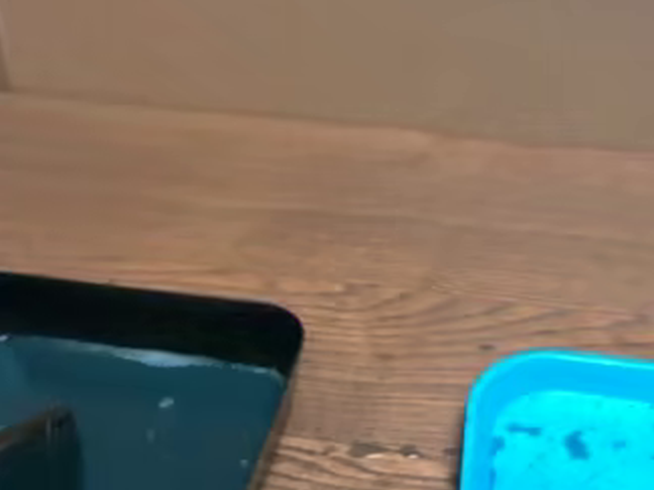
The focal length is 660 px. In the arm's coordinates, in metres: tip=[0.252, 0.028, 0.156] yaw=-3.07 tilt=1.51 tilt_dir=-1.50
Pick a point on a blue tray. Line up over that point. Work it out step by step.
Blue tray: pixel (562, 392)
Where the gripper would land: below the image
Error right in the image ≈ 0.091 m
Error up in the image ≈ 0.175 m
Image right, in the arm's axes = (cos(yaw), sin(yaw)) = (cos(-3.07), sin(-3.07)) = (-0.997, -0.072)
Image up, in the arm's axes = (-sin(yaw), cos(yaw)) = (0.072, -0.997)
Move = error right × image right + error up × image up = 0.091 × (-0.997, -0.072) + 0.175 × (0.072, -0.997) = (-0.078, -0.181) m
Target = tip + move = (0.252, 0.028) + (-0.078, -0.181) = (0.174, -0.153) m
Distance to move = √((-0.078)² + (-0.181)²) = 0.197 m
Lined up before moving (within 0.02 m)? 0.197 ≥ 0.02, so no
